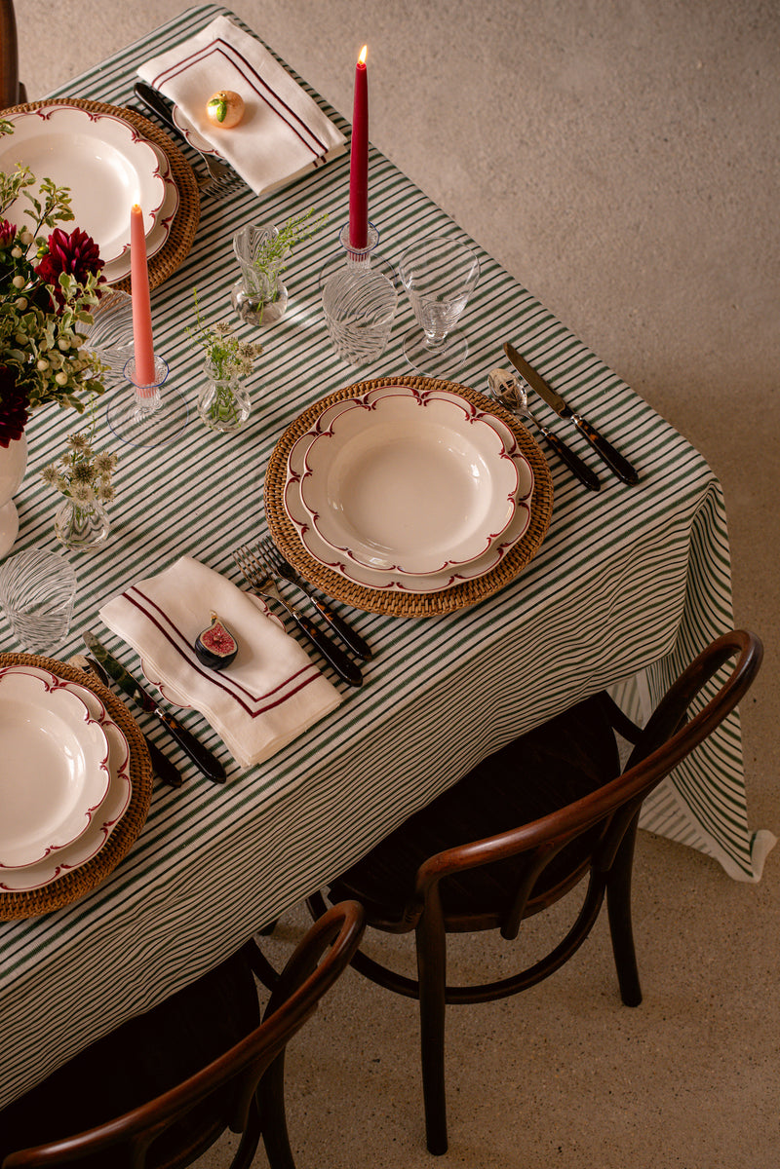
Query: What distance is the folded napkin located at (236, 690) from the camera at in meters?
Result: The depth of the folded napkin located at (236, 690) is 1.73 metres.
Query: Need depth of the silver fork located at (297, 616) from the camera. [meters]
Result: The silver fork located at (297, 616) is at a depth of 1.79 metres.
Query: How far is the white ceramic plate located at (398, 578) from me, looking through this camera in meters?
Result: The distance from the camera to the white ceramic plate located at (398, 578) comes out to 1.78 metres.
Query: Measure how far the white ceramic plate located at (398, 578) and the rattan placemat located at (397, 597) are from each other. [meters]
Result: Measured point to point, the white ceramic plate located at (398, 578) and the rattan placemat located at (397, 597) are 0.02 metres apart.
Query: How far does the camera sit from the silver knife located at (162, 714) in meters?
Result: As far as I can tell, the silver knife located at (162, 714) is 1.73 metres from the camera.
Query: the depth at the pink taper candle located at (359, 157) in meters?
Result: The photo places the pink taper candle located at (359, 157) at a depth of 1.81 metres.
